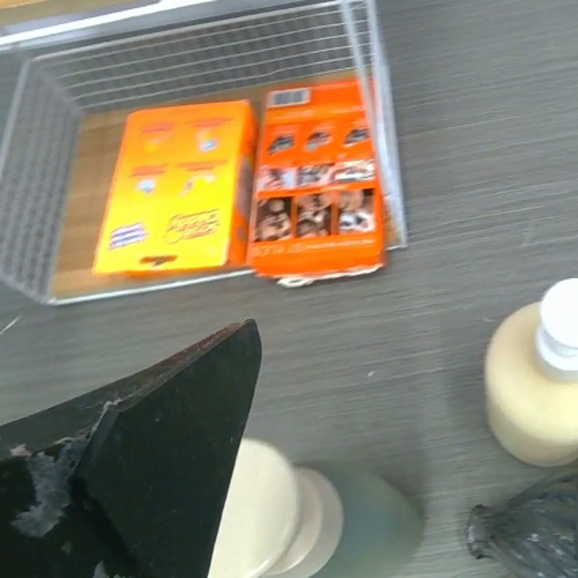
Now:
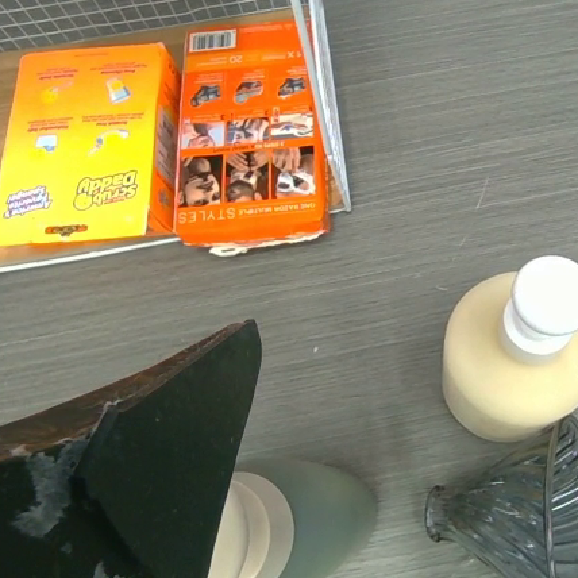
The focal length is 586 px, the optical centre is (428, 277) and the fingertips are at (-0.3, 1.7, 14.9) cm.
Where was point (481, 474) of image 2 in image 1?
[521, 494]
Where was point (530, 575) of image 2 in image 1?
out of view
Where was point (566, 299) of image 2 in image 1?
out of view
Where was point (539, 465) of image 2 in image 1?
[573, 482]
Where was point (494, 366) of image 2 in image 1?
[531, 386]
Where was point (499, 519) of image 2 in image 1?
[539, 538]
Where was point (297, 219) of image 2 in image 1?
[357, 253]
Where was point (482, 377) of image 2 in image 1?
[520, 397]
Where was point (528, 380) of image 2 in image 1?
[562, 397]
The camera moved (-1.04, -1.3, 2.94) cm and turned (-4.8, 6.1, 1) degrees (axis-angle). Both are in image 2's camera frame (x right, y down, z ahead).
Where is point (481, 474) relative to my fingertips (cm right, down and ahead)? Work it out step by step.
Match in image 1: (521, 494)
Lens distortion: small
Without the rotation = (521, 494) rotated by (4.8, -6.1, -1) degrees = (459, 437)
Parallax in y = 437 - 474 = -37 px
Pixels from centre = 437 - 277 = 160 px
Depth = (focal length * move down - pixels from centre * move ahead) / parallax = (586 * (-1.3) - 160 * 2.94) / (-37) = (-761.8 - 470.4) / (-37) = -1232.2 / (-37) = 33.3 cm
Right of the camera = (x - centre x) * depth / focal length = (481 - 428) * 33.3 / 586 = 3.0 cm
Down from the camera = (y - centre y) * depth / focal length = (474 - 277) * 33.3 / 586 = 11.2 cm
From the fingertips = (right, down, depth) - fingertips = (3.0, 11.2, 33.3) - (-0.3, 1.7, 14.9) = (3.3, 9.5, 18.4) cm
Between the fingers? no
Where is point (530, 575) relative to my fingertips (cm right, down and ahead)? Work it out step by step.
Match in image 1: out of view, so can't triangulate
Depth: about 28.0 cm
Right of the camera: about 4.9 cm
Down from the camera: about 14.4 cm
From the fingertips = (right, down, depth) - fingertips = (4.9, 14.4, 28.0) - (-0.3, 1.7, 14.9) = (5.2, 12.7, 13.1) cm
Between the fingers? no
